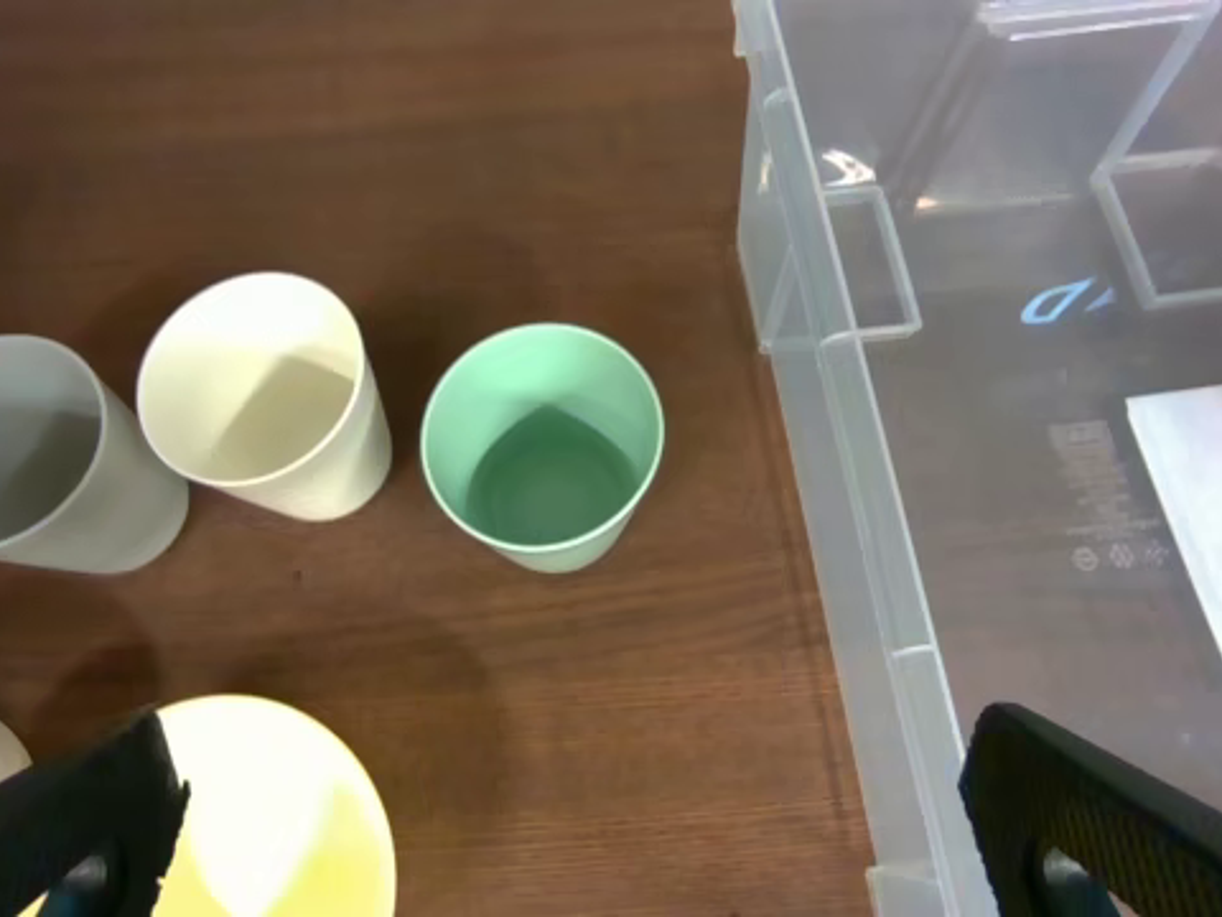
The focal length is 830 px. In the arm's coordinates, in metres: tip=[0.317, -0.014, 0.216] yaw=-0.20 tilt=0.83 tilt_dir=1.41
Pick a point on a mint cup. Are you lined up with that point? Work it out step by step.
Mint cup: at (546, 439)
Going straight down, the gripper lands at: (604, 774)
Offset right in the picture ≈ -0.024 m
Offset up in the picture ≈ 0.128 m
Picture right, in the arm's axes = (cos(yaw), sin(yaw)) = (cos(-0.20), sin(-0.20)) = (0.980, -0.199)
Picture up, in the arm's axes = (-sin(yaw), cos(yaw)) = (0.199, 0.980)
Move = offset right * picture right + offset up * picture up = -0.024 * (0.980, -0.199) + 0.128 * (0.199, 0.980) = (0.002, 0.130) m
Target = tip + move = (0.317, -0.014) + (0.002, 0.130) = (0.319, 0.116) m
Distance to move = sqrt(0.002^2 + 0.130^2) = 0.130 m
Lined up (within 0.02 m)? 0.130 >= 0.02, so no
